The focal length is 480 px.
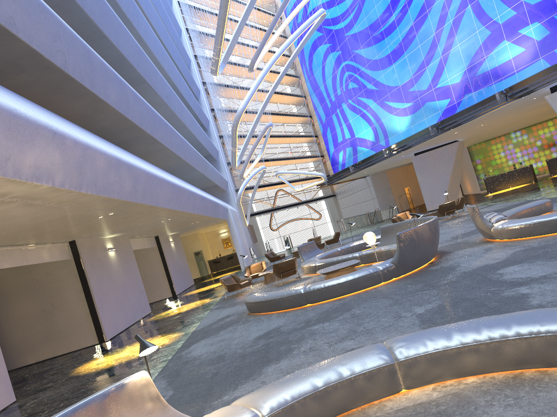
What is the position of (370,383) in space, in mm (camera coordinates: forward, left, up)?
(4466, -849, -1467)

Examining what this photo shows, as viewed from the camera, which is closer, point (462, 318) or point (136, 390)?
point (136, 390)

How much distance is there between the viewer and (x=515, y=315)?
4.49 m

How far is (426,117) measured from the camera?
28.0 metres

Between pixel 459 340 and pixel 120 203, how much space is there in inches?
334

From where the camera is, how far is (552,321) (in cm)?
412

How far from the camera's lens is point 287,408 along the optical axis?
166 inches

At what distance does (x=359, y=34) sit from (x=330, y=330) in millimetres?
28335

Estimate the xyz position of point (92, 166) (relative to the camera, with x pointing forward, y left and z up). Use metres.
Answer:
(8.64, 3.33, 1.04)

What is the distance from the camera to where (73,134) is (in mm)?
7869

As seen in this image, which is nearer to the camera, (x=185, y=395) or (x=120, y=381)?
(x=120, y=381)

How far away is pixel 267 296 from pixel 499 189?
2609cm

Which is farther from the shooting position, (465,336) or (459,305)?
(459,305)

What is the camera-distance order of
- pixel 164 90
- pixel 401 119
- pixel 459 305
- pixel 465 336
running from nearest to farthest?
1. pixel 465 336
2. pixel 459 305
3. pixel 164 90
4. pixel 401 119

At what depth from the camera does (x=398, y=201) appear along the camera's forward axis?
1827 inches

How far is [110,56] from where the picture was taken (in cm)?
1649

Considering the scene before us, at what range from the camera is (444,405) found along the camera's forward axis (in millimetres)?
4082

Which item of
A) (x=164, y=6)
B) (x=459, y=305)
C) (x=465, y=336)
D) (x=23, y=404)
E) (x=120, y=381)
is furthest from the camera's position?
(x=164, y=6)

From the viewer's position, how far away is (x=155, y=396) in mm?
4247

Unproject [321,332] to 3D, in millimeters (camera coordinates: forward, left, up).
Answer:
(8000, -718, -1780)

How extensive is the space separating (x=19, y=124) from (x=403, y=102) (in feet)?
87.6

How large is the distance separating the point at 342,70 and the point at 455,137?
10.1m

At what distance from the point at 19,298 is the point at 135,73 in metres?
9.19
